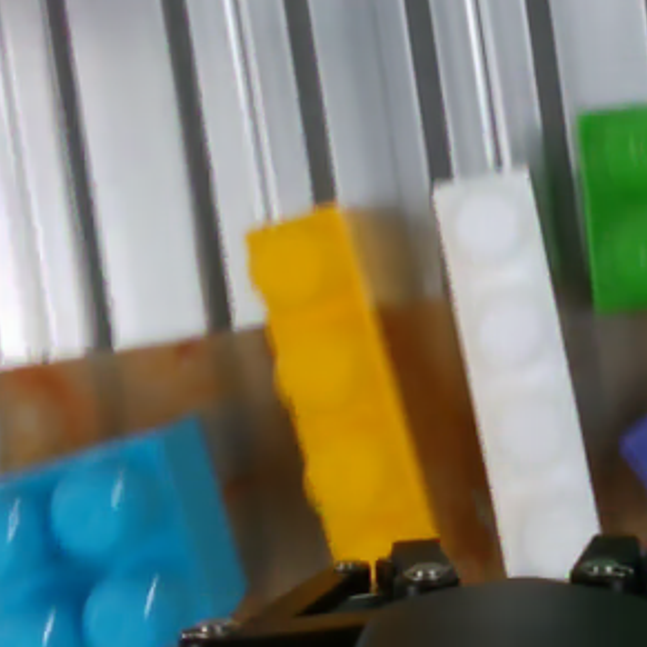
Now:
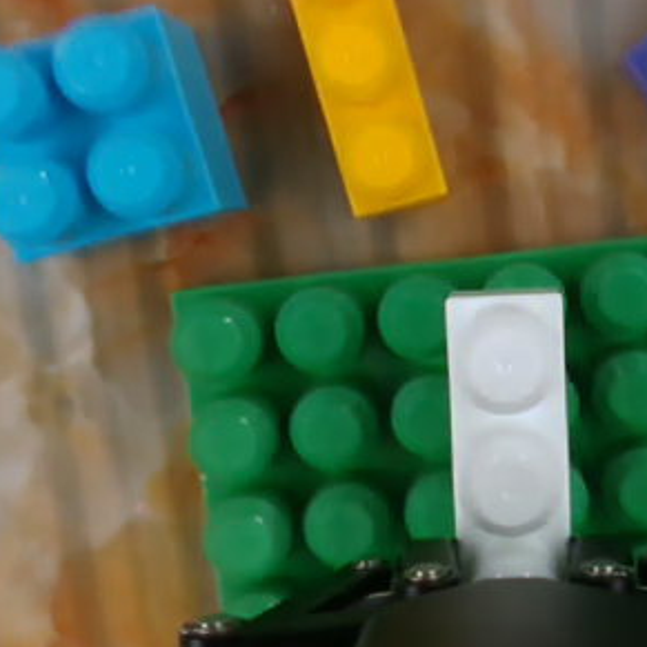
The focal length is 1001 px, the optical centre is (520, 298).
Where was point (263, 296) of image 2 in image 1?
out of view
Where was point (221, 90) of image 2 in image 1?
[221, 471]
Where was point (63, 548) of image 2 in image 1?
out of view
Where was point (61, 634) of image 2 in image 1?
out of view
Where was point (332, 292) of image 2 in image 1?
out of view
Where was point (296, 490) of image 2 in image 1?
out of view
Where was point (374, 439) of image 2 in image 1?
out of view
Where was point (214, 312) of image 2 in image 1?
out of view
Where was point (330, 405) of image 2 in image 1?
out of view
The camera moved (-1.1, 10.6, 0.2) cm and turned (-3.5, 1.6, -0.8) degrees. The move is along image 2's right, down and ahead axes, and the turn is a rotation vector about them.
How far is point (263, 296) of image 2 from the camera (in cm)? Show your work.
In image 1: out of view, so can't triangulate
Depth by eye ≈ 32.1 cm
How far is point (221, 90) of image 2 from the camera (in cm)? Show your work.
In image 1: (221, 471)
Lens distortion: small
With the camera's turn undone = (221, 471) rotated by (3.5, -1.6, 0.8) degrees = (191, 405)
Disparity in y = 405 - 90 = 315 px
Pixels from centre = 405 - 298 = 107 px
Depth = (focal length · move down - pixels from centre · move ahead) / disparity = (1001 · 10.6 - 107 · 0.2) / 315 = (10610.6 - 21.4) / 315 = 10589.2 / 315 = 33.6 cm
